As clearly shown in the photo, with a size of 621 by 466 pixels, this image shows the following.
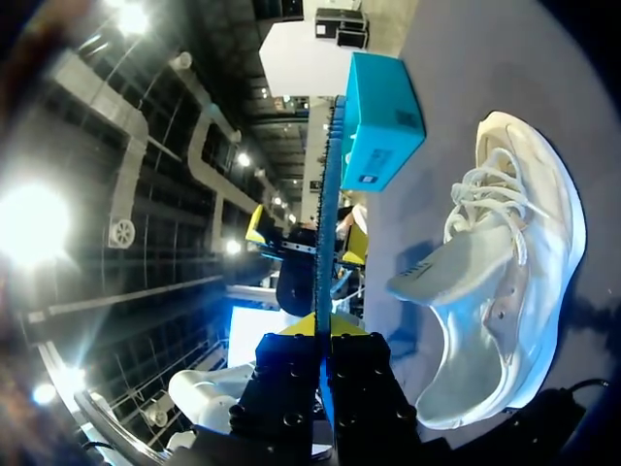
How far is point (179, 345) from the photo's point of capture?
4392 millimetres

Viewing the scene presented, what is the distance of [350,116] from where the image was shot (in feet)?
2.195

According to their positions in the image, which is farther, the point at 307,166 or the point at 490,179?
the point at 307,166

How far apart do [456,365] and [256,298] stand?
691.3 cm

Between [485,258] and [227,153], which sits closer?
[485,258]

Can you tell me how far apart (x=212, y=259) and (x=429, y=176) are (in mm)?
7010

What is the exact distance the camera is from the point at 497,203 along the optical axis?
97 millimetres

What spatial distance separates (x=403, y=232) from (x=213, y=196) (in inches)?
265.38

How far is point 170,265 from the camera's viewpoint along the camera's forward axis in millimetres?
4425

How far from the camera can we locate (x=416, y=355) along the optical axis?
1.119 ft

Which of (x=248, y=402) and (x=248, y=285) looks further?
(x=248, y=285)

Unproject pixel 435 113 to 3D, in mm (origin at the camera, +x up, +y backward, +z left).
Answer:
(238, -291, -211)

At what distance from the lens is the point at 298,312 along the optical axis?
0.767ft

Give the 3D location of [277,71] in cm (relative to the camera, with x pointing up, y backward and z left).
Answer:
(423.5, -378.4, 118.8)

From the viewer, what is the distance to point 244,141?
7.031 metres

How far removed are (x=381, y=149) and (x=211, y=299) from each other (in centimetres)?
713.6

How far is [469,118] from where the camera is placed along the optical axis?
202 mm

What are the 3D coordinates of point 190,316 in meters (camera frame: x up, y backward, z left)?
(-2.405, -5.038, 4.146)

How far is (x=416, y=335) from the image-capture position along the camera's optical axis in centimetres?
36.0

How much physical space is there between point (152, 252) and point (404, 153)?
18.753 ft

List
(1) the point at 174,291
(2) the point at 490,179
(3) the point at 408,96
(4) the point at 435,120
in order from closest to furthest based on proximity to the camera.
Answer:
(2) the point at 490,179 → (4) the point at 435,120 → (3) the point at 408,96 → (1) the point at 174,291

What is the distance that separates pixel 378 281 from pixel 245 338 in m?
1.618

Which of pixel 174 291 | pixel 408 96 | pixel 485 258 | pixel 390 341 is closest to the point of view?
pixel 485 258
